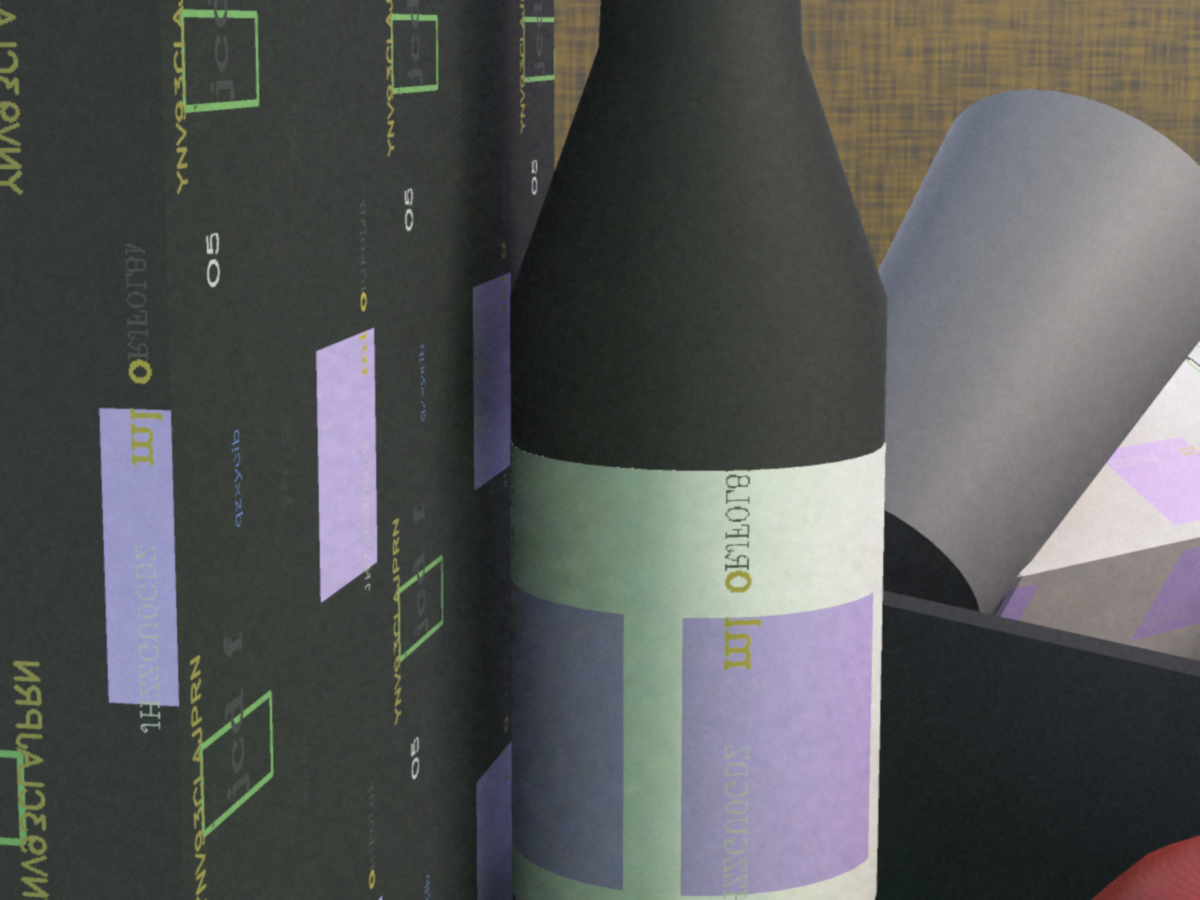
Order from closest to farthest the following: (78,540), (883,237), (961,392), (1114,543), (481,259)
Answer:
(78,540), (481,259), (961,392), (1114,543), (883,237)

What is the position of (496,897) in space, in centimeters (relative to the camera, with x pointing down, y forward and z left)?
(7.7, 43.1, 1.8)

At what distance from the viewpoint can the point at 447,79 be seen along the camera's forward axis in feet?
1.248

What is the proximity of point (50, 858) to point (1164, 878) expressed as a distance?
6.37 inches

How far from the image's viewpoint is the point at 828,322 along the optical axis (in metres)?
0.377

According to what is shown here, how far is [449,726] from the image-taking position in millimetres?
395

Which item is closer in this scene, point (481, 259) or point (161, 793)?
point (161, 793)

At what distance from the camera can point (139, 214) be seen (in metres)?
0.268

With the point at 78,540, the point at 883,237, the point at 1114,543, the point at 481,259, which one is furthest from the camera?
the point at 883,237

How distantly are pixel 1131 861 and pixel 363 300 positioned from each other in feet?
0.576

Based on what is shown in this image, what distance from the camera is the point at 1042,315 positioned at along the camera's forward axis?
53.9 cm

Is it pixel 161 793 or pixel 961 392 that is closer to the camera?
pixel 161 793

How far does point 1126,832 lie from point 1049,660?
0.105ft

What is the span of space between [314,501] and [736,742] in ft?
0.298

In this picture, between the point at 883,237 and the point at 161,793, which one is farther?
the point at 883,237

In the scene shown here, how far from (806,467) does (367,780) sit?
8.2 centimetres

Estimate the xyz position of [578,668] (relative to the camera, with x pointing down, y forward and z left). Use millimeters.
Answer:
(34, 386, 3)

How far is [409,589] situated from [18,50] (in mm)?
124

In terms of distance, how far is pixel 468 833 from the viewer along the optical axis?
409mm

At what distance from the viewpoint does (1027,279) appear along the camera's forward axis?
542mm

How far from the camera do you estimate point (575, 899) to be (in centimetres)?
39.3

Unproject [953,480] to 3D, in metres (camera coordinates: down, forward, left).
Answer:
(0.006, 0.524, -0.074)

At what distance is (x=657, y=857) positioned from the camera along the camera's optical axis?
385 mm
